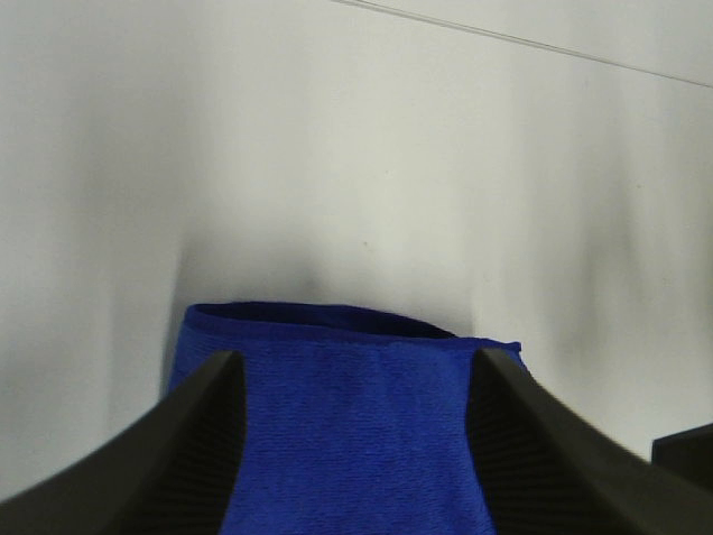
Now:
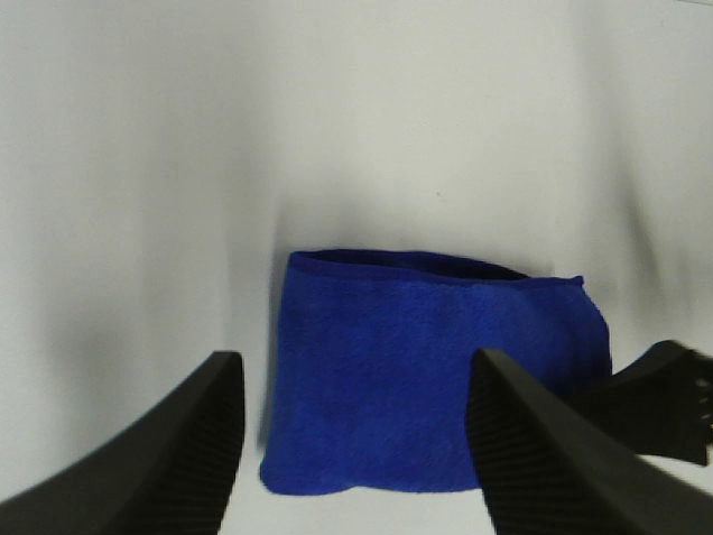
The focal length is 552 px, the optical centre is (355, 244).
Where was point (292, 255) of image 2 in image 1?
[189, 309]
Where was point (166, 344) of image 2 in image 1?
[25, 421]
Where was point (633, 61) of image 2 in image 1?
[559, 115]
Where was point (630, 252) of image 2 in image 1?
[552, 308]
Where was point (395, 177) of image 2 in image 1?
[317, 223]
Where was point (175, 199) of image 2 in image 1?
[48, 240]
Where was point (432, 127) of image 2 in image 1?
[359, 170]
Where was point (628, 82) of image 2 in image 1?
[553, 136]
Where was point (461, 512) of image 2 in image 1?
out of view
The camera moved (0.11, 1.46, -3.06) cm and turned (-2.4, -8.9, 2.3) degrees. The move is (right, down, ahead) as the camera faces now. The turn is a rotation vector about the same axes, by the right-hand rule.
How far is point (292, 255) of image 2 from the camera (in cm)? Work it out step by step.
Same point in image 1: (189, 309)
Lens distortion: small
Without the rotation = (189, 309) rotated by (2.4, 8.9, -2.3) degrees = (282, 289)
Shift in y = 289 − 255 = 34 px
Pixels from centre = 289 − 244 = 45 px
Depth = (focal length × move down − pixels from centre × move ahead) / shift = (552 × 1.46 − 45 × (-3.06)) / 34 = (805.92 − (-137.7)) / 34 = 943.62 / 34 = 27.8 cm
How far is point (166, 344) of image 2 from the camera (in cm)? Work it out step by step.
Same point in image 1: (25, 421)
Lens distortion: small
Without the rotation = (25, 421) rotated by (2.4, 8.9, -2.3) degrees = (142, 394)
Shift in y = 394 − 344 = 50 px
Pixels from centre = 394 − 244 = 150 px
Depth = (focal length × move down − pixels from centre × move ahead) / shift = (552 × 1.46 − 150 × (-3.06)) / 50 = (805.92 − (-459)) / 50 = 1264.92 / 50 = 25.3 cm
